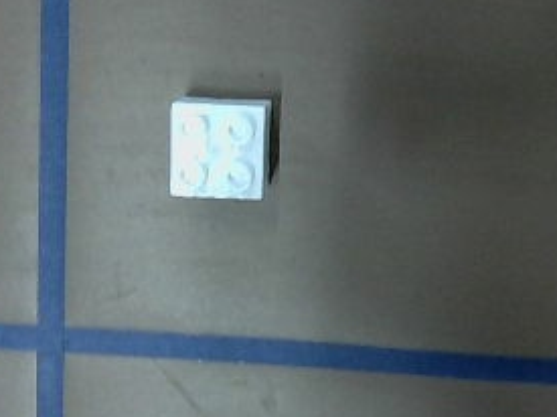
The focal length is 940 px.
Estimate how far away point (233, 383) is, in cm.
35.6
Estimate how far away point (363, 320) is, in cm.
35.1
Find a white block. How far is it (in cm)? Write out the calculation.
Pixel: (219, 132)
Endpoints: (171, 147), (269, 150)
Span in pixels = sqrt((269 - 171)**2 + (150 - 147)**2) = 98 px
Actual span ~ 3.3 cm
Depth = focal length * actual span / span in pixels = 940 * 3.3 / 98 = 31.7 cm
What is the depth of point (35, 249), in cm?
34.8
